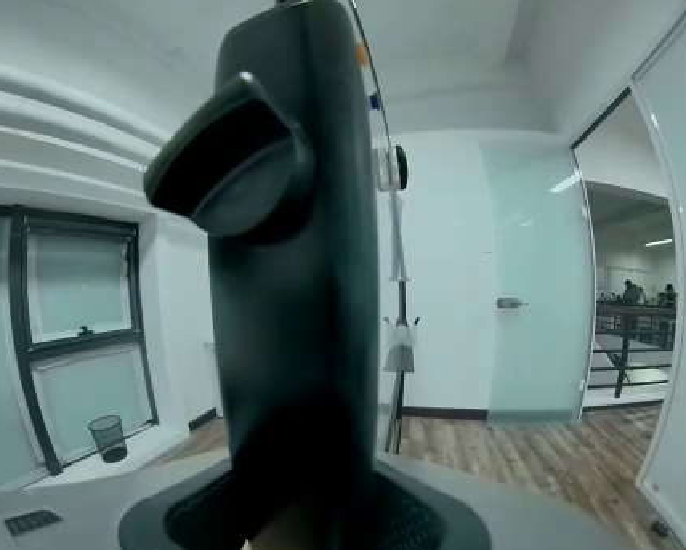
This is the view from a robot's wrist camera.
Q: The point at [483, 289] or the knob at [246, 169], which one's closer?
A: The knob at [246, 169].
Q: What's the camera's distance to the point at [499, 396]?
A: About 1.78 meters.
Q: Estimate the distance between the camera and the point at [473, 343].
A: About 1.89 meters.
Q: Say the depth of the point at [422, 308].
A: About 2.04 meters.
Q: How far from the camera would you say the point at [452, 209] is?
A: About 2.04 meters.
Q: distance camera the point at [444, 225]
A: About 2.05 meters.
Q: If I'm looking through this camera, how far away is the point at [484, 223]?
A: About 1.95 meters.
